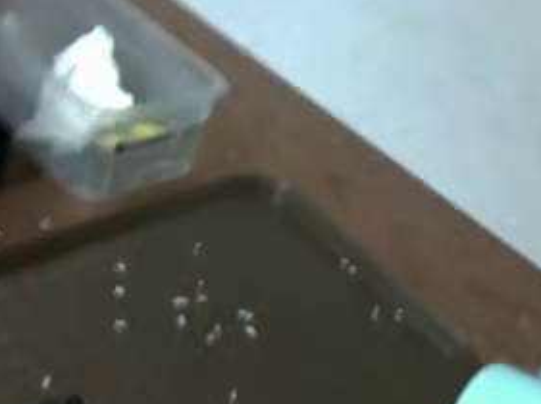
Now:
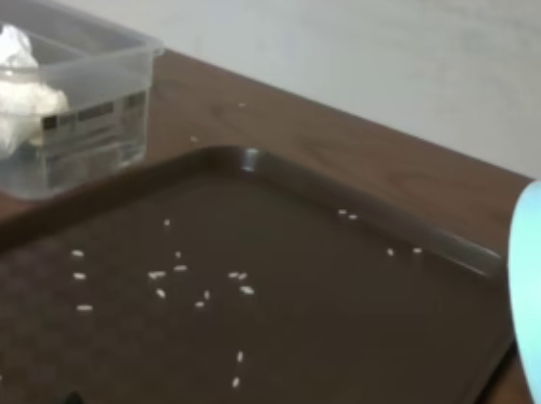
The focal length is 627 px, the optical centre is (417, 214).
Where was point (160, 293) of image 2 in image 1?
[181, 319]
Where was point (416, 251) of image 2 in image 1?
[398, 313]
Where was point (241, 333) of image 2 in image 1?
[239, 371]
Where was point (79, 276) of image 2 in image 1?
[120, 290]
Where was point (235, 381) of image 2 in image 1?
out of view
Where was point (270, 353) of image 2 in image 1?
[258, 395]
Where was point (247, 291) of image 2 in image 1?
[250, 331]
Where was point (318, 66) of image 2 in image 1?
[359, 98]
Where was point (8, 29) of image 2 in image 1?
[98, 29]
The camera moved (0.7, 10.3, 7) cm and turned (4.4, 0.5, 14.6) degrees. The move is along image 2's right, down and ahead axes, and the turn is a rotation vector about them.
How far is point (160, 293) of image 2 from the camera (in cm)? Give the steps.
Match in image 1: (181, 319)
Lens distortion: small
Without the rotation = (181, 319) rotated by (-4.4, -0.5, -14.6) degrees = (211, 428)
Disparity in y = 428 - 293 = 135 px
Pixels from centre = 428 - 214 = 214 px
Depth = (focal length * move down - pixels from centre * move ahead) / disparity = (627 * 10.3 - 214 * 7) / 135 = (6458.1 - 1498) / 135 = 4960.1 / 135 = 36.7 cm
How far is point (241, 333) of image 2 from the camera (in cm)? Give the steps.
Match in image 1: (239, 371)
Lens distortion: small
Without the rotation = (239, 371) rotated by (-4.4, -0.5, -14.6) degrees = (281, 465)
Disparity in y = 465 - 333 = 132 px
Pixels from centre = 465 - 214 = 251 px
Depth = (focal length * move down - pixels from centre * move ahead) / disparity = (627 * 10.3 - 251 * 7) / 132 = (6458.1 - 1757) / 132 = 4701.1 / 132 = 35.6 cm
